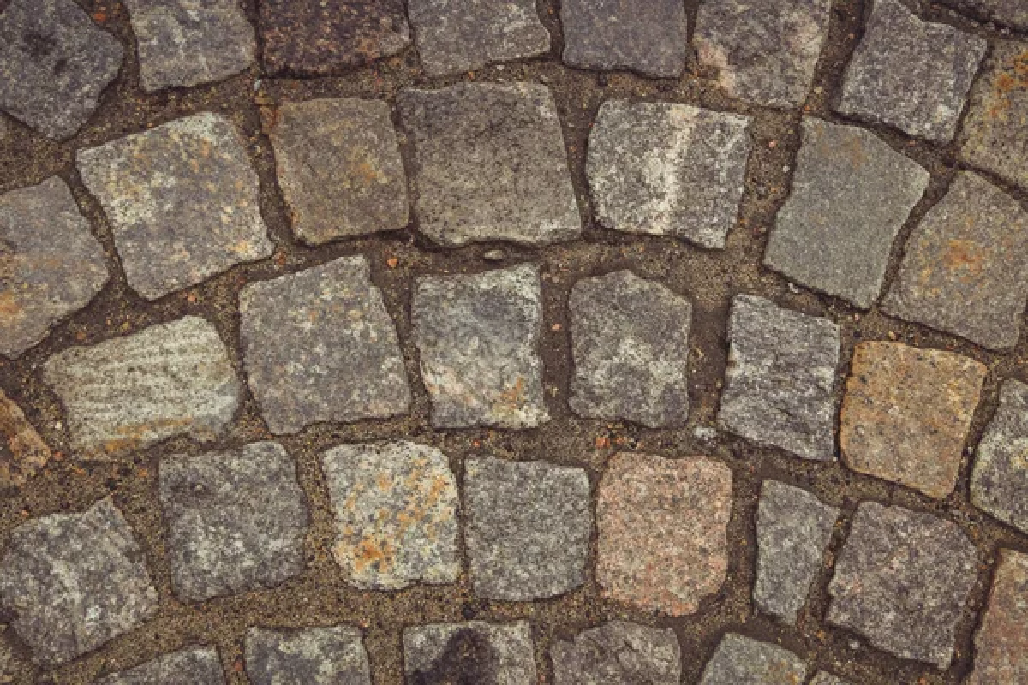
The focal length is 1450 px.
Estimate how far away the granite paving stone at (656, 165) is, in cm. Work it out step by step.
Endpoints: (585, 158), (743, 187)
Physical span ≈ 10.3 cm
Apparent span = √((743 - 585)² + (187 - 158)²) = 161 px
Depth = focal length × physical span / apparent span = 1450 × 10.3 / 161 = 92.8 cm
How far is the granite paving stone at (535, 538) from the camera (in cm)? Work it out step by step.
Endpoints: (527, 461), (527, 600)
Physical span ≈ 8.6 cm
Apparent span = 600 - 461 = 139 px
Depth = focal length × physical span / apparent span = 1450 × 8.6 / 139 = 89.7 cm
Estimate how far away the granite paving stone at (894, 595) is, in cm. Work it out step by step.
Endpoints: (924, 513), (881, 649)
Physical span ≈ 9.1 cm
Apparent span = √((924 - 881)² + (649 - 513)²) = 143 px
Depth = focal length × physical span / apparent span = 1450 × 9.1 / 143 = 92.3 cm
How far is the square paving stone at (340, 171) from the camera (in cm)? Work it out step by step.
Endpoints: (323, 98), (350, 237)
Physical span ≈ 8.9 cm
Apparent span = √((350 - 323)² + (237 - 98)²) = 142 px
Depth = focal length × physical span / apparent span = 1450 × 8.9 / 142 = 90.9 cm
